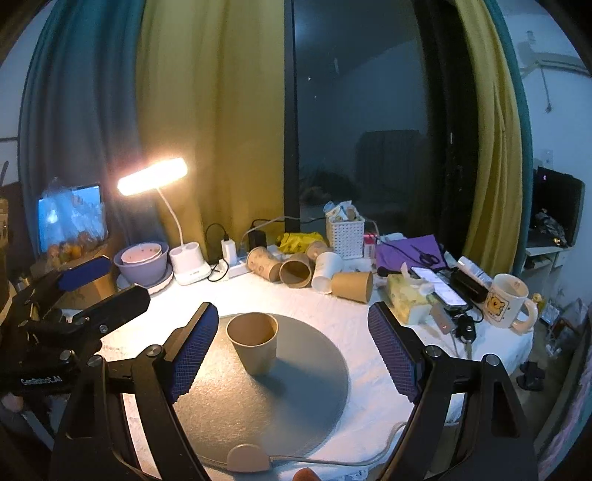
> Who's farther from the camera here, the spot at (x=412, y=273) or the spot at (x=311, y=96)?
the spot at (x=311, y=96)
> How much distance separates the camera from the lit desk lamp? Answer in centimeters.
approximately 38.9 cm
> Point to a white basket, then give the depth in centimeters.
(x=344, y=231), 61.7 cm
> Please compare the spot at (x=410, y=80) and the spot at (x=346, y=202) and say which is nearer to the camera.
the spot at (x=346, y=202)
> Can you see a tissue pack?
yes
